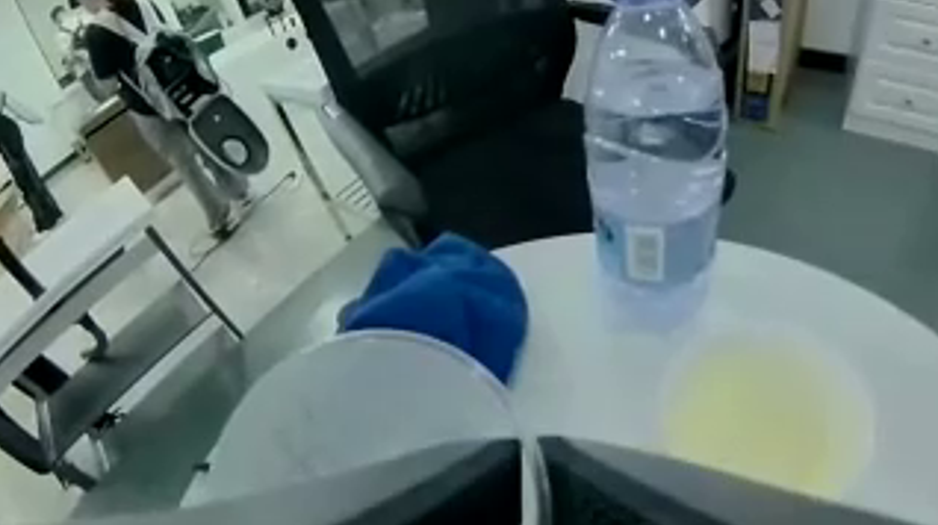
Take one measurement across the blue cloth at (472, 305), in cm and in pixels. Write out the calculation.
Physical size ≈ 9.8 cm
Opposite edges: (372, 274), (527, 323)
Size in the image = √((527 - 372)² + (323 - 274)²) = 163 px
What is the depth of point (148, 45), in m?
1.43
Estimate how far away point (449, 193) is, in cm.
74.6
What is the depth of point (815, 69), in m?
1.79
